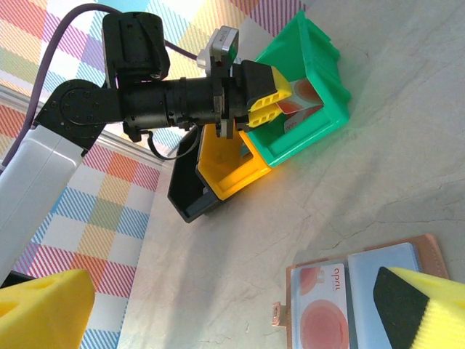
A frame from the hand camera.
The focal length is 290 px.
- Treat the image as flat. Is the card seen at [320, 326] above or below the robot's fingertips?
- below
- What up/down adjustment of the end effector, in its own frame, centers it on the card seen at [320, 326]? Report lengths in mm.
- 166 millimetres down
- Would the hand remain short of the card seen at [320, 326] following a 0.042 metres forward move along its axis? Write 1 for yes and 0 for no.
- 1
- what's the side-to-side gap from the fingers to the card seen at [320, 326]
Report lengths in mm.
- 82 millimetres right
